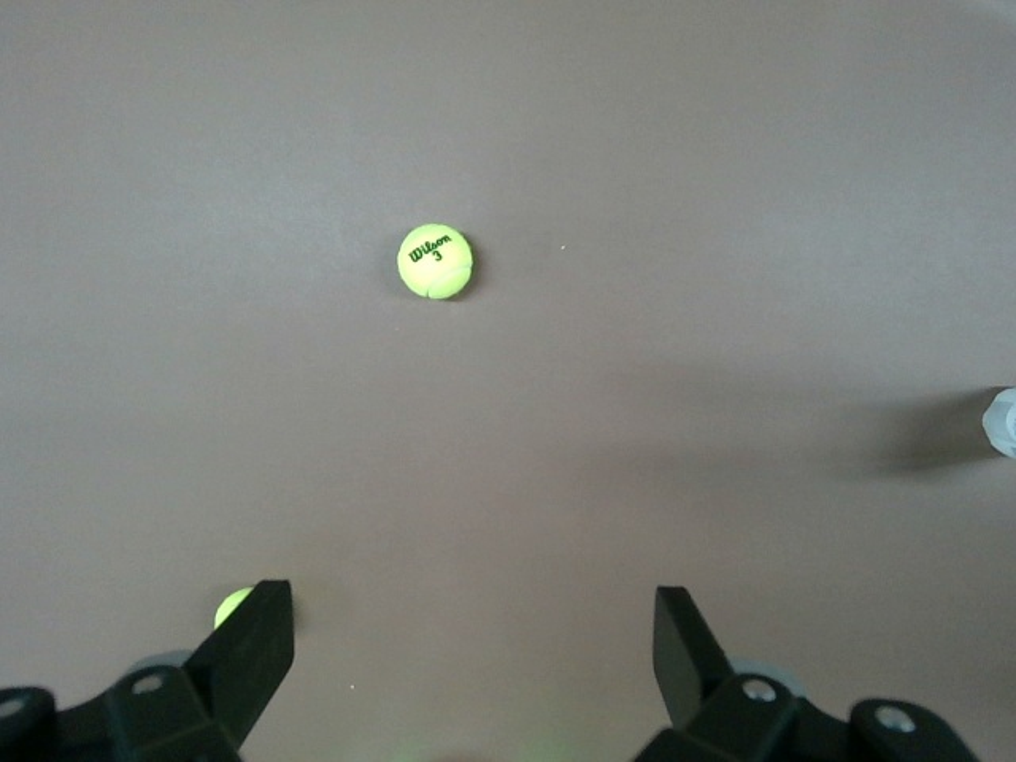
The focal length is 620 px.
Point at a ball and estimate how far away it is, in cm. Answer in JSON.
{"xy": [435, 254], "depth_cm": 55.3}
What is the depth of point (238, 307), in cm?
62.5
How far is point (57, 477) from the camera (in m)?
0.657
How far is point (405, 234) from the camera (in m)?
0.610
